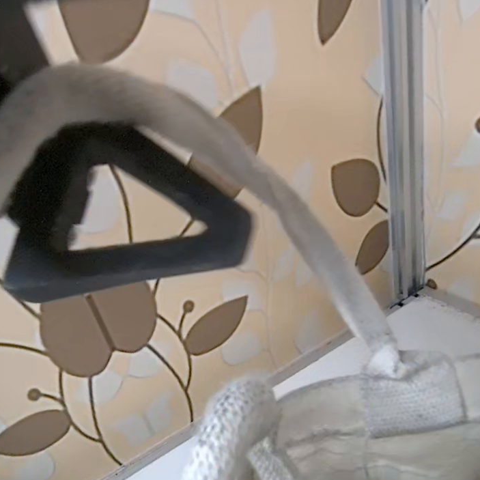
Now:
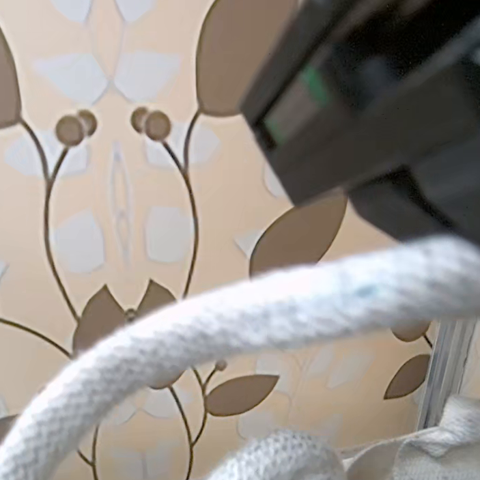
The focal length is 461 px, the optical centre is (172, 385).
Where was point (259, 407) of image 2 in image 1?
[237, 331]
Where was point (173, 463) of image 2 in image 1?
[174, 411]
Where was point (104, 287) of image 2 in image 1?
hidden
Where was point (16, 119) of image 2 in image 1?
out of view
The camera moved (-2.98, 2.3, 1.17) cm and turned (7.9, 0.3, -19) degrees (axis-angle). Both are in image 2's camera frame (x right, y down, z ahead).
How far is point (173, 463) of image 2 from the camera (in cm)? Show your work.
Same point in image 1: (174, 411)
Lens distortion: small, but non-square pixels can throw off triangulation
Depth ~ 67.3 cm
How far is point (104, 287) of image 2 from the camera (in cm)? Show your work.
Same point in image 1: hidden, so can't triangulate
Depth ~ 54.4 cm
